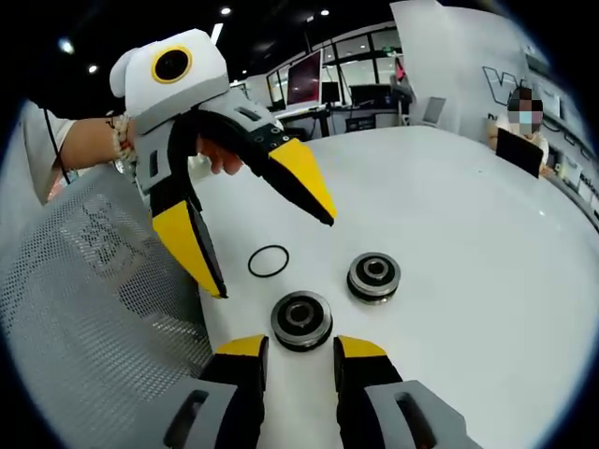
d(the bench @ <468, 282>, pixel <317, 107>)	26.8 inches
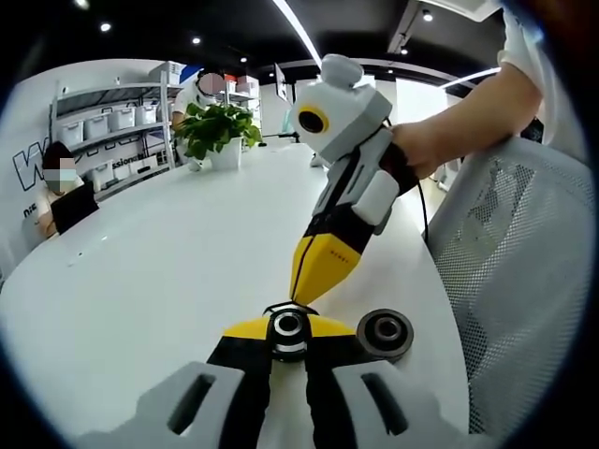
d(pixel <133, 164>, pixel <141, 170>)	7.3 inches
